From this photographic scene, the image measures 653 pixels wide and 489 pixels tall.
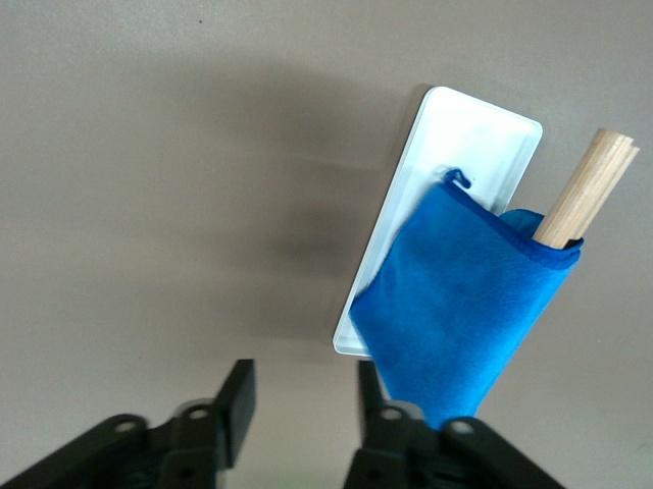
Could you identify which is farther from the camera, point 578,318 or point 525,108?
point 578,318

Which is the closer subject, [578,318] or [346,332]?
[346,332]

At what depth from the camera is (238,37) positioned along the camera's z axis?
249 mm

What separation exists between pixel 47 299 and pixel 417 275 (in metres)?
0.276

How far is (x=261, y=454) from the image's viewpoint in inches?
16.49

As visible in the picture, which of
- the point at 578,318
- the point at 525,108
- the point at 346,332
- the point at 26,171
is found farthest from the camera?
the point at 578,318

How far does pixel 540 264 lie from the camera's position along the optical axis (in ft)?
0.660

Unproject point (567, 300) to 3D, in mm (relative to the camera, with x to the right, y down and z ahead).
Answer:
(256, 55, 421)

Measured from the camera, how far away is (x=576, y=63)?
308 millimetres

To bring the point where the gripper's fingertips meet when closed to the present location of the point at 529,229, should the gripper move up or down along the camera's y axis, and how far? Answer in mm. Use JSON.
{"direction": "up", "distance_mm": 73}

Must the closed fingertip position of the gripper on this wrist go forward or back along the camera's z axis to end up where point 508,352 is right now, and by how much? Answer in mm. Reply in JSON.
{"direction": "forward", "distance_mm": 60}

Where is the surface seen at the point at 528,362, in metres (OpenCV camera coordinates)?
(0.228, 0.130, 0.451)

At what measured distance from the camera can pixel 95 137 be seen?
255 millimetres

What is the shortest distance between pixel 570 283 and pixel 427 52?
0.941 feet

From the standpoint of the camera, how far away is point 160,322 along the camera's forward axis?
32.4 cm

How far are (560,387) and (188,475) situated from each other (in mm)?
527

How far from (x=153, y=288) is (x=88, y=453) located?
22.8 cm

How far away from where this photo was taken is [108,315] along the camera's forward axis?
0.311m

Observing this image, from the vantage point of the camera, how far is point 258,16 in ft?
0.811

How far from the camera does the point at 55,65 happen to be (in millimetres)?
234

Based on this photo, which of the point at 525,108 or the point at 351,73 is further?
the point at 525,108

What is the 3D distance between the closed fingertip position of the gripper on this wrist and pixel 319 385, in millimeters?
241

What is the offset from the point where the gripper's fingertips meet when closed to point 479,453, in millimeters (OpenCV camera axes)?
(47, -11, -67)

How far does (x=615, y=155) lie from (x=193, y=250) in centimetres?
27.1

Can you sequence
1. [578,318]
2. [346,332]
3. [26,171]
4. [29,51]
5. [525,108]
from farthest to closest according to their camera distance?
[578,318] → [346,332] → [525,108] → [26,171] → [29,51]

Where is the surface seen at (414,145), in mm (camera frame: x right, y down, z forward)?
(65, -80, 303)

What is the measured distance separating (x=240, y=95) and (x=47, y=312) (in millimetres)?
220
